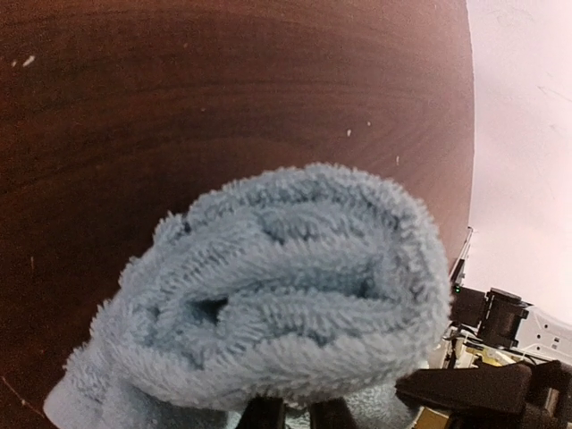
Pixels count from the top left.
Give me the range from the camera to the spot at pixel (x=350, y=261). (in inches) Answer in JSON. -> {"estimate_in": 2.6}
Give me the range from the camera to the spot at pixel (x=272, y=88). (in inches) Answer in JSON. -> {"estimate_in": 3.9}
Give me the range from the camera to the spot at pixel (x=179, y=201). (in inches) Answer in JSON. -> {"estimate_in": 3.2}
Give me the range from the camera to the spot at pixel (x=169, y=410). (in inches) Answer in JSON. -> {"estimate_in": 2.5}
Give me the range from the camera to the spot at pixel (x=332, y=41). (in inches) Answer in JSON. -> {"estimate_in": 4.6}
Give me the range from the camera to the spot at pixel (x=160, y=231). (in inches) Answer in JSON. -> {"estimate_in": 3.0}
